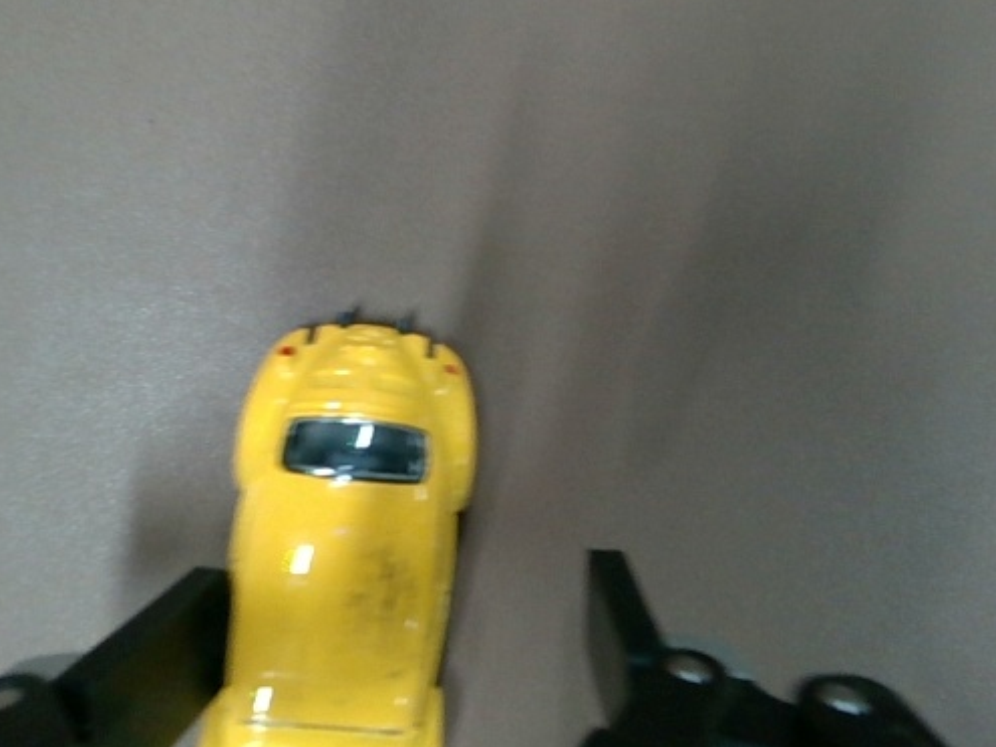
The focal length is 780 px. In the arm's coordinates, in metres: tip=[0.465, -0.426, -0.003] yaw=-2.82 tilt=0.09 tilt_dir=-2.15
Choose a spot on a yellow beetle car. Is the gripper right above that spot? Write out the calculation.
Yellow beetle car: pixel (359, 425)
Spot straight below the gripper: (408, 579)
Offset right in the picture ≈ -0.009 m
Offset up in the picture ≈ 0.038 m
Picture right, in the arm's axes = (cos(yaw), sin(yaw)) = (cos(-2.82), sin(-2.82)) = (-0.949, -0.316)
Picture up, in the arm's axes = (-sin(yaw), cos(yaw)) = (0.316, -0.949)
Move = offset right · picture right + offset up · picture up = -0.009 · (-0.949, -0.316) + 0.038 · (0.316, -0.949) = (0.021, -0.033) m
New position = tip + move = (0.465, -0.426) + (0.021, -0.033) = (0.486, -0.459) m
Length of the move = √(0.021² + (-0.033)²) = 0.039 m
Lined up (within 0.02 m)? 0.039 ≥ 0.02, so no
